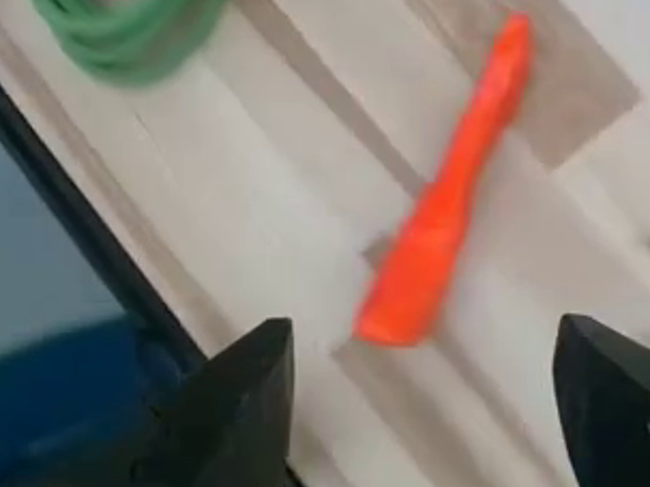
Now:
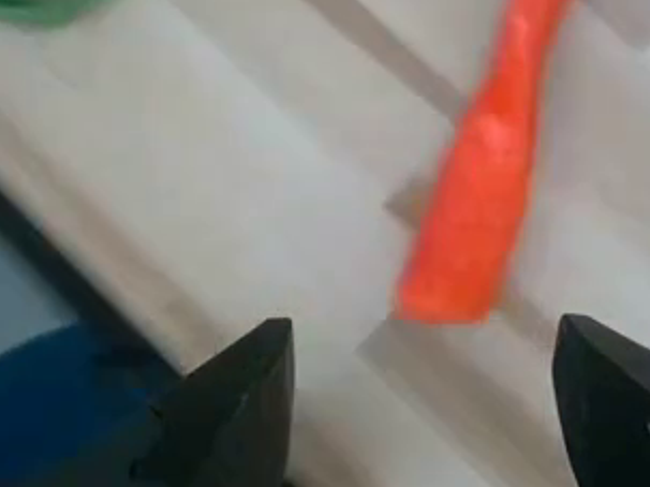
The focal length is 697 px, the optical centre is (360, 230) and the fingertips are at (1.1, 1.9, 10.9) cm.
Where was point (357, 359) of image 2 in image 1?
[330, 360]
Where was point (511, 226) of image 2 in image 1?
[441, 283]
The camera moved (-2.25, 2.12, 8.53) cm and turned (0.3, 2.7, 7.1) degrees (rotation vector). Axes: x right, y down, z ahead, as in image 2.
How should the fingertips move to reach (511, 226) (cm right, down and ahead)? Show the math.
Same point in image 1: (441, 283)
Lens distortion: small
With the camera's turn undone = (441, 283) rotated by (-0.3, -2.7, -7.1) degrees = (414, 278)
Disparity in x = 414 - 511 = -97 px
Pixels from centre = 414 - 360 = 54 px
Depth = (focal length * move right - pixels from centre * move ahead) / disparity = (697 * (-2.25) - 54 * 8.53) / (-97) = (-1568.25 - 460.62) / (-97) = -2028.87 / (-97) = 20.9 cm
Right of the camera = (x - centre x) * depth / focal length = (511 - 360) * 20.9 / 697 = 4.5 cm
Down from the camera = (y - centre y) * depth / focal length = (226 - 230) * 20.9 / 697 = -0.1 cm
Offset = (right, down, depth) - fingertips = (4.5, -0.1, 20.9) - (1.1, 1.9, 10.9) = (3.4, -2.0, 10.0) cm
Would closing now pinch that exact spot? no
